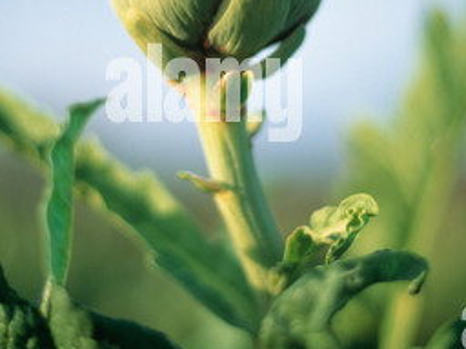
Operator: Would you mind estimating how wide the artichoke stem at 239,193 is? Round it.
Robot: I'd put it at 2 centimetres.
